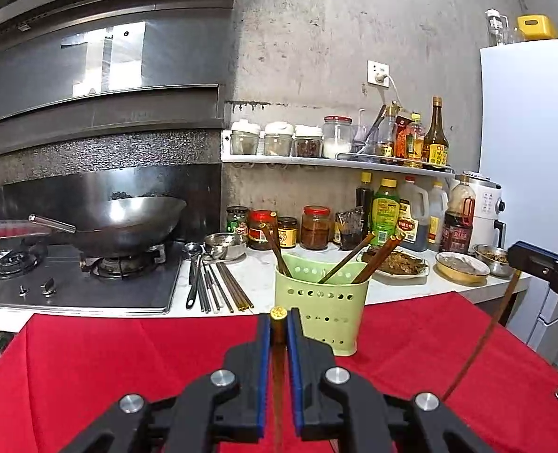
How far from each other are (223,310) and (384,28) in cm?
108.3

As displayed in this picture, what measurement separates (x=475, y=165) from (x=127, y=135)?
1.387m

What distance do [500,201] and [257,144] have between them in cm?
91.2

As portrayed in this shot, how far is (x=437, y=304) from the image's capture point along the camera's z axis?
22.80 inches

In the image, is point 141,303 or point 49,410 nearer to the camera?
point 49,410

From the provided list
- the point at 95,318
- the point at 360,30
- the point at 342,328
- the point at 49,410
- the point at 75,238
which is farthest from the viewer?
the point at 360,30

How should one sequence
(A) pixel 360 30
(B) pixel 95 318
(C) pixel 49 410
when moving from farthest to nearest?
1. (A) pixel 360 30
2. (B) pixel 95 318
3. (C) pixel 49 410

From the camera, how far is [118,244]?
0.553 m

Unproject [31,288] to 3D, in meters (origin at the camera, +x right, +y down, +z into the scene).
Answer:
(-0.613, 0.137, 0.507)

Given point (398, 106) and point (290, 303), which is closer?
point (290, 303)

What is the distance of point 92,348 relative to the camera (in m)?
0.376

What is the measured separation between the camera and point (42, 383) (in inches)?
10.63

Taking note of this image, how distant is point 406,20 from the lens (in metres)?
0.843

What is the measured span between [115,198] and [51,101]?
413 millimetres

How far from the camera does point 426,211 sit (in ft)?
3.076

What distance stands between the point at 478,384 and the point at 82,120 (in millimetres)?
1156

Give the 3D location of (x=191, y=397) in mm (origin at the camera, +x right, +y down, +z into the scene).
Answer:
(-22, 42, 60)

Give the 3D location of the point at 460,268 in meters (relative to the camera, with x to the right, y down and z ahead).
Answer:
(0.519, 0.109, 0.702)

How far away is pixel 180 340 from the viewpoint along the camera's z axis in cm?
43.5

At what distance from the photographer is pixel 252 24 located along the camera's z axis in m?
0.766

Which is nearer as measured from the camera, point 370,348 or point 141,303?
point 370,348

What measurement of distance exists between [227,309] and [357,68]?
2.854 ft

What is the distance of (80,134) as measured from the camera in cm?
70.2
